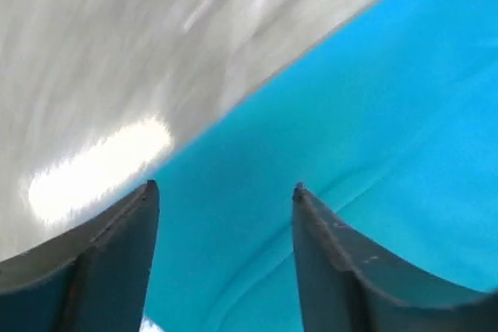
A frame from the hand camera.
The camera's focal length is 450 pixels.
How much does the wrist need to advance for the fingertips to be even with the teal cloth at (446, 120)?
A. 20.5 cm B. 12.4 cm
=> B
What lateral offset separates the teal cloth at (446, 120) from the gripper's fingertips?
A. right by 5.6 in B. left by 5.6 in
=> A
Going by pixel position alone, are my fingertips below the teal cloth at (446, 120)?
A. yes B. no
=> A
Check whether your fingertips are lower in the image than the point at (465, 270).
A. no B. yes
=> A
